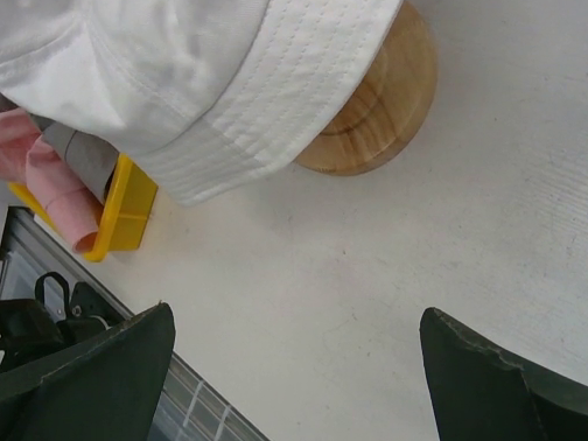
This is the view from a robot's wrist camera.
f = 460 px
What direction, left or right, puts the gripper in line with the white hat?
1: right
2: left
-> 2
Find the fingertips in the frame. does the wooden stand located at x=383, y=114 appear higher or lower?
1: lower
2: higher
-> 2
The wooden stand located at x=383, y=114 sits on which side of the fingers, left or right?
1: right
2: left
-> 1
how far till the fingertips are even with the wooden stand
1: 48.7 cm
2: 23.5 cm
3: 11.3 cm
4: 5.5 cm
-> 2
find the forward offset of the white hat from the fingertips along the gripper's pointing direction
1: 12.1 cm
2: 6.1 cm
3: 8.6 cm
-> 1
